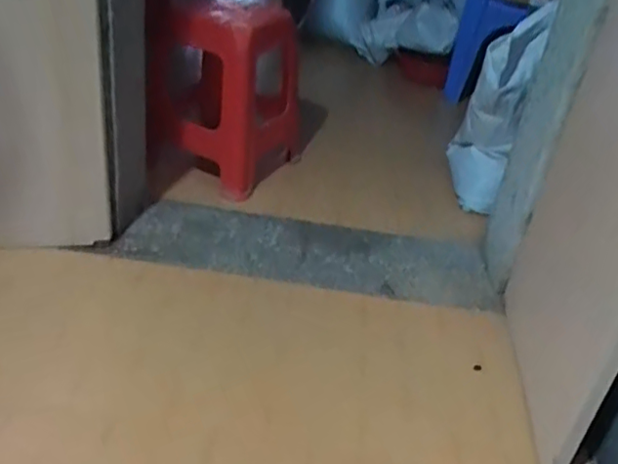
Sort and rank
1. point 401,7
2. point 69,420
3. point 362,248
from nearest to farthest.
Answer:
point 69,420 < point 362,248 < point 401,7

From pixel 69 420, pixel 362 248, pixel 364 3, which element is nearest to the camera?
pixel 69 420

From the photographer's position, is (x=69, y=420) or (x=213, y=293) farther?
(x=213, y=293)

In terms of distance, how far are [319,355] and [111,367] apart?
0.383 m

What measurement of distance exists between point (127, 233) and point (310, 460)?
0.697m

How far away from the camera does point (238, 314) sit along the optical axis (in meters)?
1.225

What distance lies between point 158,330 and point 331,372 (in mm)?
340

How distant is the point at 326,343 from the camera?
1.199m

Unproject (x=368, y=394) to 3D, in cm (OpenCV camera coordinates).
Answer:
(10.6, 28.9, 109.5)

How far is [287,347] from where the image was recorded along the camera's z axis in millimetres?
1181

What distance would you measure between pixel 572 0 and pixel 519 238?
49.9cm

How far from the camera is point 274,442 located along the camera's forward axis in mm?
1035

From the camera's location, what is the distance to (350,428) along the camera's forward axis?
104.1cm

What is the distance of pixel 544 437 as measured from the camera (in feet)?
3.374

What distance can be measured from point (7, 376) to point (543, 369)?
0.950 meters

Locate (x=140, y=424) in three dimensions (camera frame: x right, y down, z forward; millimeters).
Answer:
(-289, 330, 1053)

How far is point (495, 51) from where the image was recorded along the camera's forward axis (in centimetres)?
157.5

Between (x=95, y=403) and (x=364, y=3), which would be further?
(x=364, y=3)

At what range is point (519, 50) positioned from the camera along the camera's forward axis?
1.500m

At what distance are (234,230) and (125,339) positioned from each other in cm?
38.8

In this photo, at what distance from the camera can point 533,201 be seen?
1.296m

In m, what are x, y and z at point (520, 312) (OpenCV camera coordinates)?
(0.454, 0.172, 1.316)

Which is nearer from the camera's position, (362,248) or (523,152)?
(523,152)
